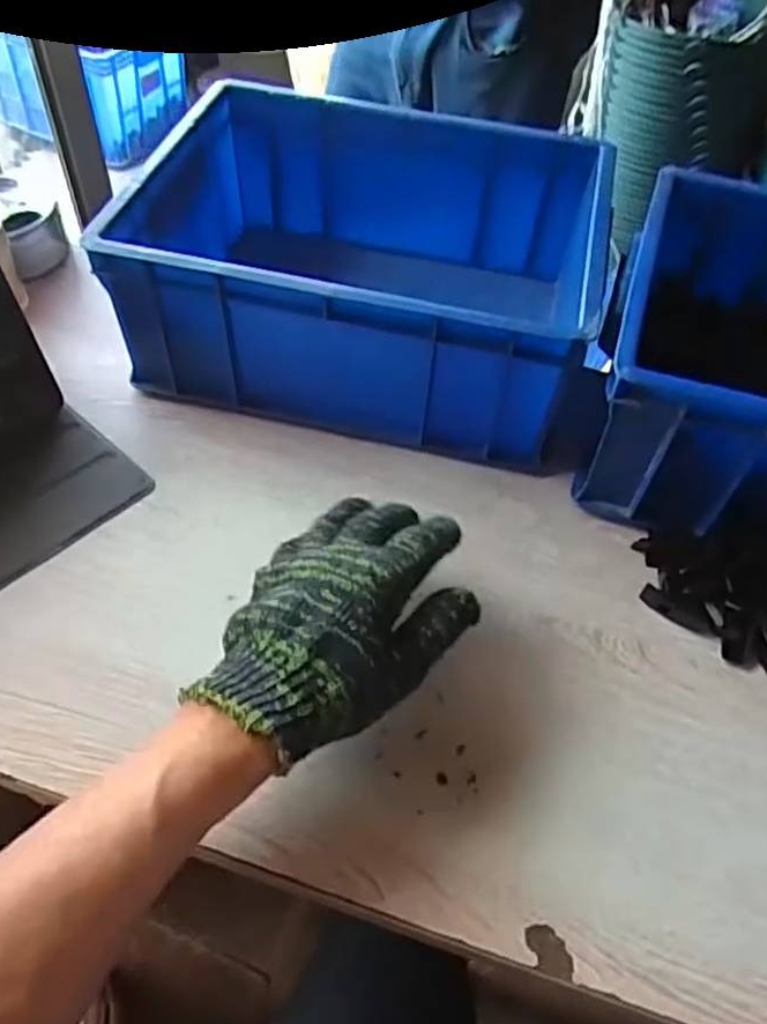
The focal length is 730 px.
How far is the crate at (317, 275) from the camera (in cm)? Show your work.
Opposite edges: (84, 230), (596, 333)
Actual size ≈ 41.1 cm
Size in pixels = √((596 - 84)² + (333 - 230)²) = 522 px
Distance from the camera = focal length · actual size / size in pixels = 730 · 41.1 / 522 = 57.5 cm
